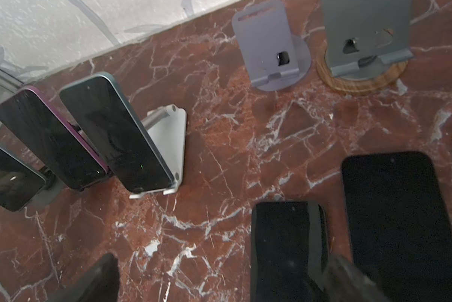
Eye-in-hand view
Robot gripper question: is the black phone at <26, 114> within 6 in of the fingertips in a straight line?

No.

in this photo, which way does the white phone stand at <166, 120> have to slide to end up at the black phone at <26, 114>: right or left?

Left.

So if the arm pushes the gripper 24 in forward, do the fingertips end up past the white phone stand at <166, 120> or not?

Yes.

